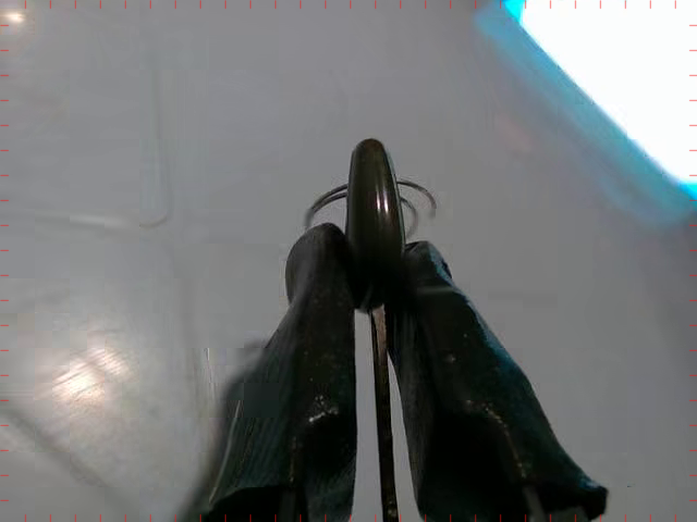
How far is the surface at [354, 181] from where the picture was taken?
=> 3.7 inches.
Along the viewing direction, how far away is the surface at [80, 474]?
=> 4.0 inches.
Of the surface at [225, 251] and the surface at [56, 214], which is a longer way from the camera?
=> The surface at [225, 251].
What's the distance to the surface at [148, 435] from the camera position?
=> 4.4 inches.
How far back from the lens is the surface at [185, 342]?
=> 5.1 inches.
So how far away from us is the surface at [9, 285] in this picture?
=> 4.5 inches.
